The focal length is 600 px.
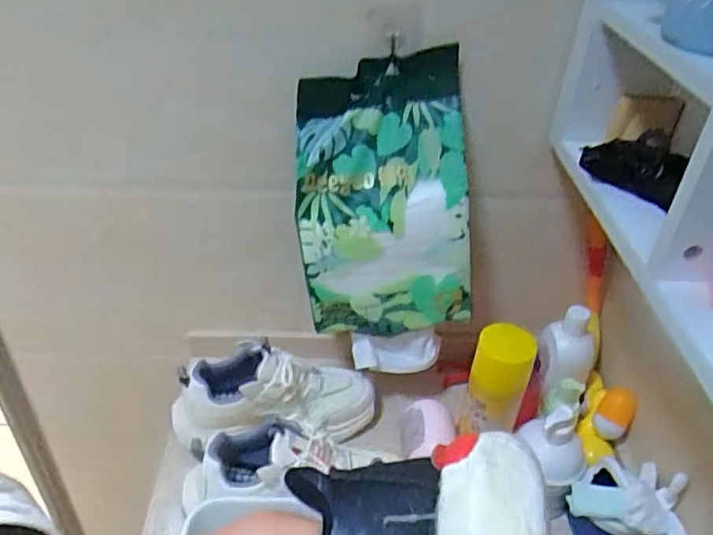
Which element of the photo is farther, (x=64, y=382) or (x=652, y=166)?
(x=64, y=382)

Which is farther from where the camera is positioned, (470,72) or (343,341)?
(343,341)

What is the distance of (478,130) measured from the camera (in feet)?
2.352

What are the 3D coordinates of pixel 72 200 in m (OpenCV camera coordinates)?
(-0.371, -0.088, 0.790)

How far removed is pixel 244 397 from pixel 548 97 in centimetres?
49.8

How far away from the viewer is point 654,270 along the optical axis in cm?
48.2

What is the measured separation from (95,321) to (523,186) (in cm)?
62.8

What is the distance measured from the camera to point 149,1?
2.020 ft

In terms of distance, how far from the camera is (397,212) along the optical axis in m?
0.679

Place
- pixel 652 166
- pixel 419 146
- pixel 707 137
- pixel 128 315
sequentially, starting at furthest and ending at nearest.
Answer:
pixel 128 315, pixel 419 146, pixel 652 166, pixel 707 137

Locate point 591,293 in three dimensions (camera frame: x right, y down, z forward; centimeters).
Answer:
(31.5, 3.5, 80.8)

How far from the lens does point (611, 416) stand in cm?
73.5

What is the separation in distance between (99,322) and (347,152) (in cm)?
46.8

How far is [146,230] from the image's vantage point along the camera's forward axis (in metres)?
0.814

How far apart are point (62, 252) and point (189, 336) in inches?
8.21

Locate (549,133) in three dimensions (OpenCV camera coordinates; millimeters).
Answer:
(222, -154, 692)

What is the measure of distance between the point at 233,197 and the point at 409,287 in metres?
0.257

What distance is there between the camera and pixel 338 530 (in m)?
0.187

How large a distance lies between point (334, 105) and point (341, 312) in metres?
0.249

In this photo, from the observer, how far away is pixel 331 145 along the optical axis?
0.669 metres

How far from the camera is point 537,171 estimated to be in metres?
0.723

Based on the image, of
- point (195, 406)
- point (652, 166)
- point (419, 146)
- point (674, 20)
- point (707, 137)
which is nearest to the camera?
point (707, 137)
